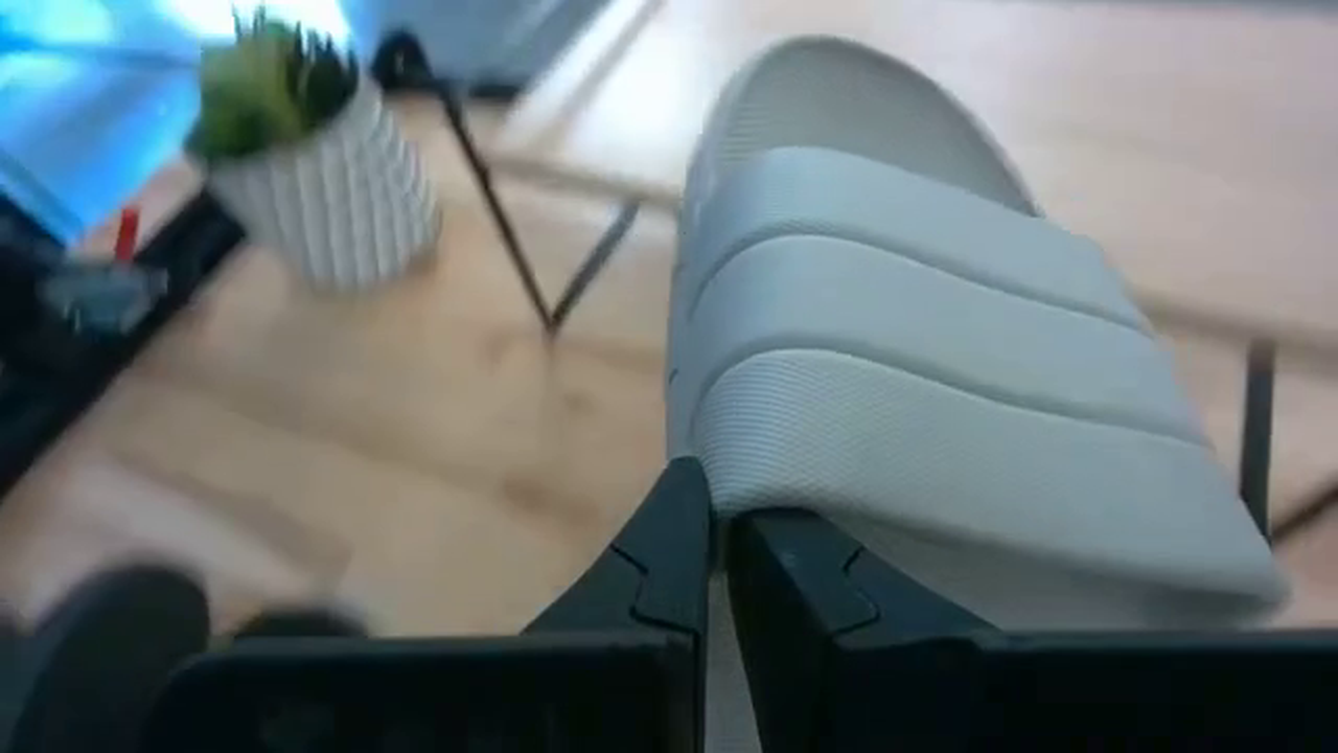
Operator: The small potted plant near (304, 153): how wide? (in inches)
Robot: That'd be about 4.9 inches.
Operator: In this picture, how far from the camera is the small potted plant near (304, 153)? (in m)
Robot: Somewhere near 0.435 metres.
